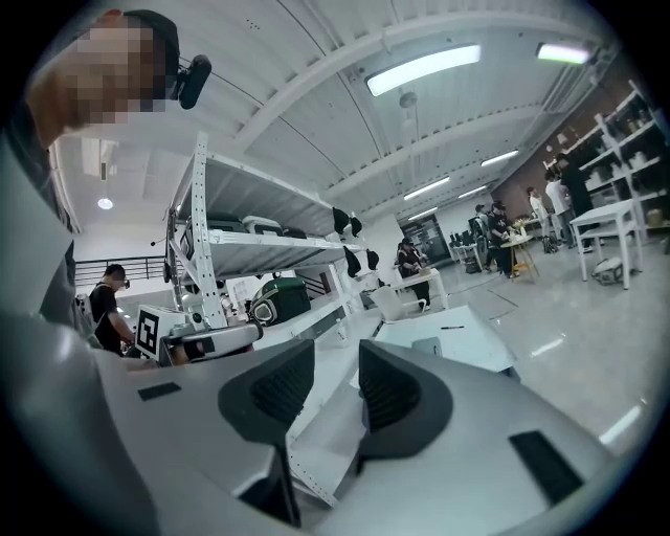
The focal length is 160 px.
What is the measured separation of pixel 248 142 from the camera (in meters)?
1.231

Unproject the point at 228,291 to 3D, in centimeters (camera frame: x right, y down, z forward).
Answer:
(-434.1, 110.5, 563.8)

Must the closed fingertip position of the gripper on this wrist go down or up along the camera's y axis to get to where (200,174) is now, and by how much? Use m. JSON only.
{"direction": "up", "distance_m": 0.415}

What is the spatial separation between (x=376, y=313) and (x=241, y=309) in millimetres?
5205

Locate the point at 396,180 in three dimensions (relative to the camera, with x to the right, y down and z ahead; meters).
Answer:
(1.456, -2.026, 3.426)

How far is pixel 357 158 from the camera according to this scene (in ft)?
7.664

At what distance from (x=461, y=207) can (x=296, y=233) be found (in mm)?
6233

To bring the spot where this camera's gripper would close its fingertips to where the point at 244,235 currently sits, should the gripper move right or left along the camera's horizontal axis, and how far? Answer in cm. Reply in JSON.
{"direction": "left", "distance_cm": 36.8}

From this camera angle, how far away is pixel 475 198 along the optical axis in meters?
4.372

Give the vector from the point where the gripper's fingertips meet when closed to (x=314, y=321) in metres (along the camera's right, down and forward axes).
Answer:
(-0.102, 0.240, 0.665)

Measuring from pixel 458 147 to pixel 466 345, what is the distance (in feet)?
12.975

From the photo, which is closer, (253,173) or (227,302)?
(253,173)

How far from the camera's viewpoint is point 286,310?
81.1 cm

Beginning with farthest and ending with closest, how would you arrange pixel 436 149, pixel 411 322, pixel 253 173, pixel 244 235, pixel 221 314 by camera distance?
pixel 436 149 → pixel 411 322 → pixel 253 173 → pixel 244 235 → pixel 221 314

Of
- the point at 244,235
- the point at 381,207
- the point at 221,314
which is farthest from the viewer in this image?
the point at 381,207

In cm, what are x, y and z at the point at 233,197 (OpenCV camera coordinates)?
(-66.6, -43.8, 88.2)

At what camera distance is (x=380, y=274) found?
5693 millimetres

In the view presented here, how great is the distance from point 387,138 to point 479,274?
385.6cm

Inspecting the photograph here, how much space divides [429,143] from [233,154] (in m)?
2.871

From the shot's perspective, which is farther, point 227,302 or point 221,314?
point 227,302

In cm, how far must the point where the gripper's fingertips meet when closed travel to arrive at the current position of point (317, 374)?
98.8

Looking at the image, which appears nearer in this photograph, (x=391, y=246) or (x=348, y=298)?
(x=348, y=298)

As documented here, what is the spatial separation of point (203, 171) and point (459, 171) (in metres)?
5.358

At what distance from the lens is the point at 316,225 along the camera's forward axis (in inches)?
75.02

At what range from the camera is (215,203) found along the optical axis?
0.852 m

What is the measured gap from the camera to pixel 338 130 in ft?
5.468

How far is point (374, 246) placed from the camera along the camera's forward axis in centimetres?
575.1
